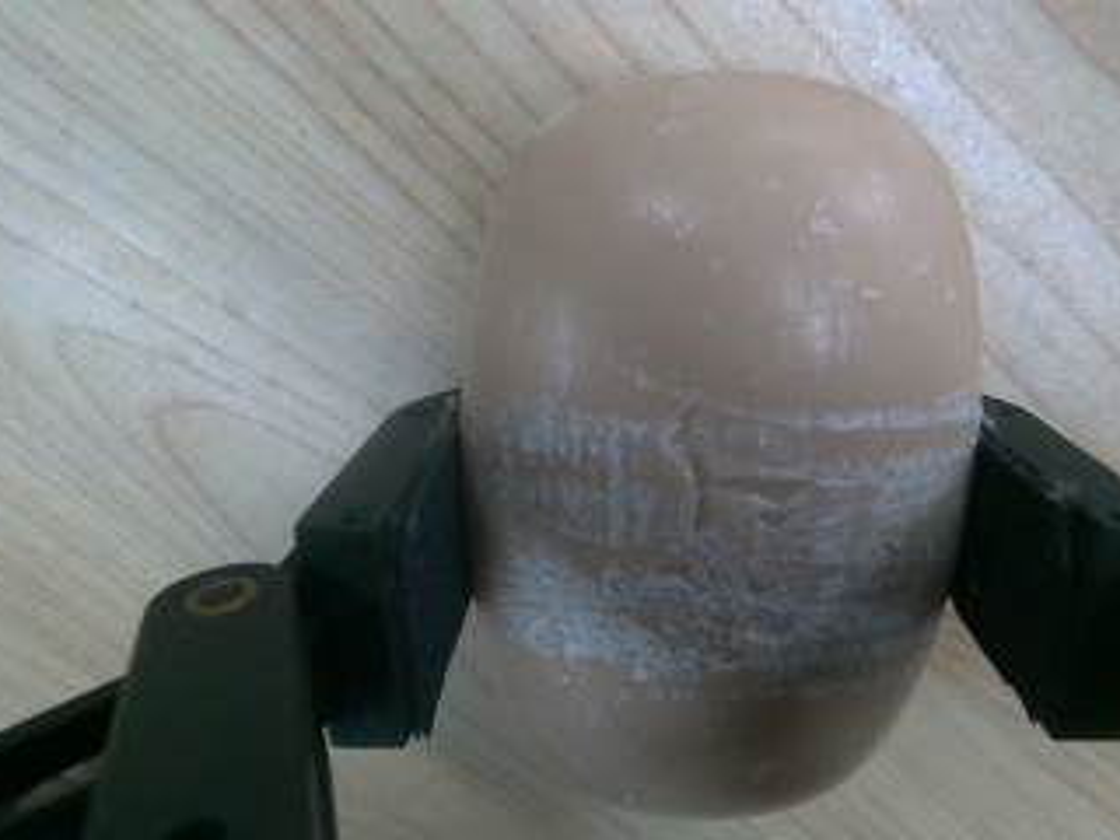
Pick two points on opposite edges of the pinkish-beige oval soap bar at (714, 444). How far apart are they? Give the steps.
Physical size ≈ 4.9 cm
Edge pixels: (467, 444), (971, 444)
Size in pixels = 971 - 467 = 504 px
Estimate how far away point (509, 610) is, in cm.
7.7
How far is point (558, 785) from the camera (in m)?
0.12
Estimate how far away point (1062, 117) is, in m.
0.08
